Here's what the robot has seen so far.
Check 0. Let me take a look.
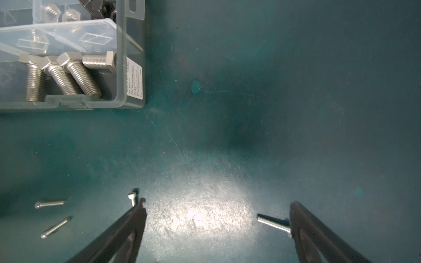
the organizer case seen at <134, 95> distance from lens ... 15.4 centimetres
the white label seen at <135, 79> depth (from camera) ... 15.5 centimetres
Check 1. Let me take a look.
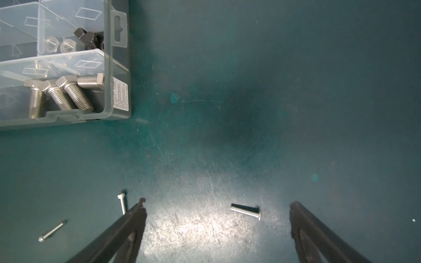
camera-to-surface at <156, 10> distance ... 22.6 centimetres
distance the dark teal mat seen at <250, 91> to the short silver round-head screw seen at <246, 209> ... 14.7 centimetres
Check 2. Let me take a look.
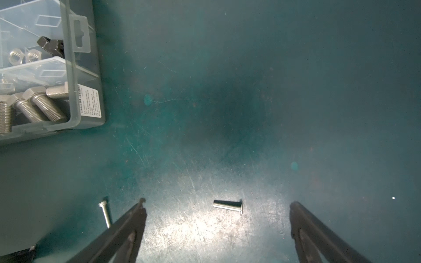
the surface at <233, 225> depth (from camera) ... 19.0 centimetres
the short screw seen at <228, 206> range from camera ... 18.8 centimetres
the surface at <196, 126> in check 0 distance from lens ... 17.8 centimetres
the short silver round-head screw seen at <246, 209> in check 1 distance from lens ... 19.2 centimetres
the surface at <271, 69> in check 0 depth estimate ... 17.2 centimetres
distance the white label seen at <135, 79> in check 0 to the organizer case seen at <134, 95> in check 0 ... 1.6 centimetres
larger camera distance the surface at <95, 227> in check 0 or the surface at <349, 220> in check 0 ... The surface at <95, 227> in check 0
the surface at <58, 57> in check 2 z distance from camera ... 15.7 centimetres
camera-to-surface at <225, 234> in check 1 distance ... 19.2 centimetres
